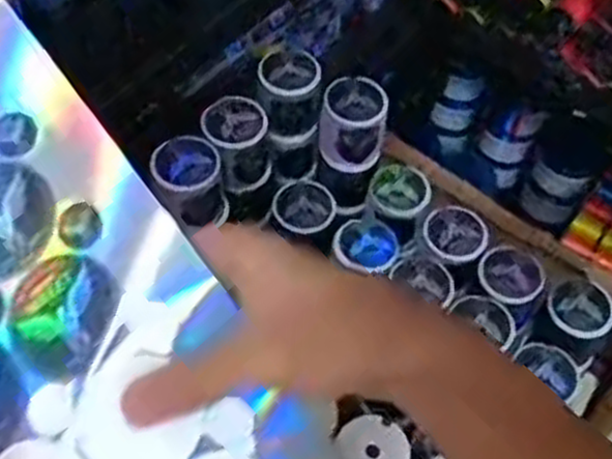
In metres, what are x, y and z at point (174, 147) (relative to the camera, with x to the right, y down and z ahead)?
(-0.107, -0.067, 0.679)

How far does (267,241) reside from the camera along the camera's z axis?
1.142 ft

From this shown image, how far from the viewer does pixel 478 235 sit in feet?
2.35

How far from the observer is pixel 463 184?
1.34 metres

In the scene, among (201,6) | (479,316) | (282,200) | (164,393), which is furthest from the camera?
(201,6)

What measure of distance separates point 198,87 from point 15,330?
64.8 cm

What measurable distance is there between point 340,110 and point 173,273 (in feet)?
1.35

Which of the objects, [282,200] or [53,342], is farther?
[282,200]

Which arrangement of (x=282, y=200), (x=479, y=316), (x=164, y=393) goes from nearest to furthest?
(x=164, y=393), (x=479, y=316), (x=282, y=200)

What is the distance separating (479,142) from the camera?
5.725 feet

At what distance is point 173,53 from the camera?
919 millimetres

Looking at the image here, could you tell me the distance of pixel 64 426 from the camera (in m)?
0.33

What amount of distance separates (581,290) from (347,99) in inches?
10.11

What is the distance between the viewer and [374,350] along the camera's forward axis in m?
0.34

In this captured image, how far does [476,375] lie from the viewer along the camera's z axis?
1.107 ft

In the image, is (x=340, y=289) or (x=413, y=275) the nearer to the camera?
(x=340, y=289)

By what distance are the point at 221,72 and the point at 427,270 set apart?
397 mm

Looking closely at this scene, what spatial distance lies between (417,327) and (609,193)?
1.31 metres

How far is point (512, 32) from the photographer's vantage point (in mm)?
1350

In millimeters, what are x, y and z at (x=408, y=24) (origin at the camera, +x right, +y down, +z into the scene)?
(193, -387, 1548)

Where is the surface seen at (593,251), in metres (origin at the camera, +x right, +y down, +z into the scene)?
(0.549, 0.041, 1.574)

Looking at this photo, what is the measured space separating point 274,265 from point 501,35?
1.14 m
